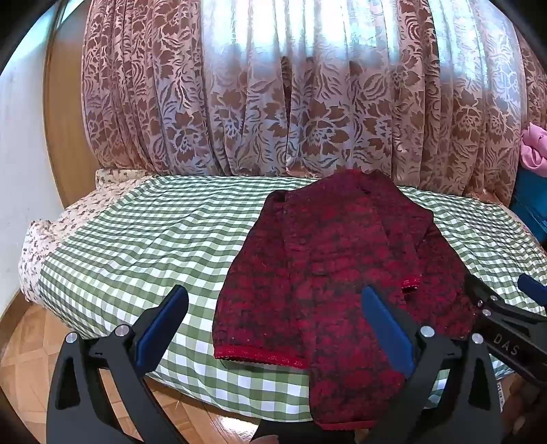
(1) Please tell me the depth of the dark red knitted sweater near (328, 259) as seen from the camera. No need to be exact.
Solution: 24cm.
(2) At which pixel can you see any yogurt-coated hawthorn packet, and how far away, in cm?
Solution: Not visible.
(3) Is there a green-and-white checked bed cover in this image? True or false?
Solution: True.
